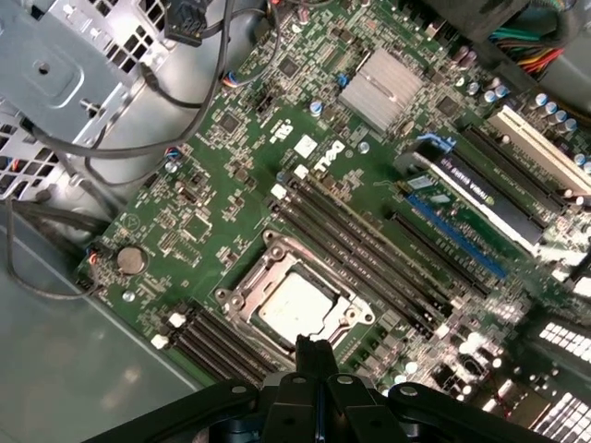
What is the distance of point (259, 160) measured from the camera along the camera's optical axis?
0.893ft

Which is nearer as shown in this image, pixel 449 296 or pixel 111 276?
pixel 449 296

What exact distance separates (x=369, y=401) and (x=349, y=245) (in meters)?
0.175

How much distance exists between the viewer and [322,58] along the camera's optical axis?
0.269 m

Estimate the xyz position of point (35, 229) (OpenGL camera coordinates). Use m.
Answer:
(-0.207, -0.001, -0.291)

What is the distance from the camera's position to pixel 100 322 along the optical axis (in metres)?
0.269

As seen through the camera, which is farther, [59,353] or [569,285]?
[59,353]

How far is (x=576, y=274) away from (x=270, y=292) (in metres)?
0.229

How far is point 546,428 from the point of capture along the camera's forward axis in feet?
0.762

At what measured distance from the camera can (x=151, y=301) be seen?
27.8 cm

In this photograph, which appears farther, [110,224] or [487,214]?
[110,224]

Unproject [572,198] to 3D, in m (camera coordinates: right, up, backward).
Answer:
(0.201, 0.021, -0.261)

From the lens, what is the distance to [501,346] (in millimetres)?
274

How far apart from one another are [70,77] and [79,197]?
0.131 m

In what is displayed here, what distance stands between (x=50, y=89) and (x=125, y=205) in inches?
4.52

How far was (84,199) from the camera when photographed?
294 mm

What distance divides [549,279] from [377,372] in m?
0.135

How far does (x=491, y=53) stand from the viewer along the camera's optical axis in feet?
0.815

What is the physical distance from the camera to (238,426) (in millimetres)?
101

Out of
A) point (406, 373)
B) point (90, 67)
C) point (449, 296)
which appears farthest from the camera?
point (406, 373)

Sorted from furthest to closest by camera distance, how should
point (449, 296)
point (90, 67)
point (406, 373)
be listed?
point (406, 373), point (449, 296), point (90, 67)

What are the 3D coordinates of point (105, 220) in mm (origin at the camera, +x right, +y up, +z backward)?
(-151, 7, -293)

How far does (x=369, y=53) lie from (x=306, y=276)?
167 millimetres
